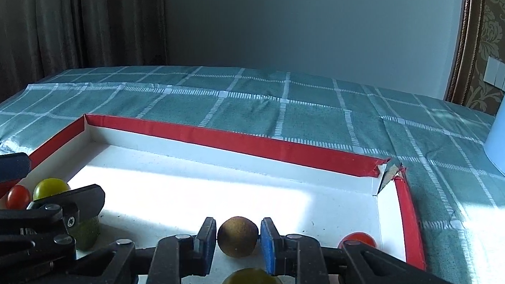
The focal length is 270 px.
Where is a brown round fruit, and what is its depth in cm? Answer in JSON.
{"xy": [237, 235], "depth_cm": 13.2}
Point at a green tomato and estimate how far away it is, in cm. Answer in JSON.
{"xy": [50, 186], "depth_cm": 15.8}
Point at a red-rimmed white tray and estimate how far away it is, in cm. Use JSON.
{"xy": [164, 177], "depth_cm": 23.0}
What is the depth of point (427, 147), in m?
0.286
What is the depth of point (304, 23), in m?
0.889
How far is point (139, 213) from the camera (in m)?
0.194
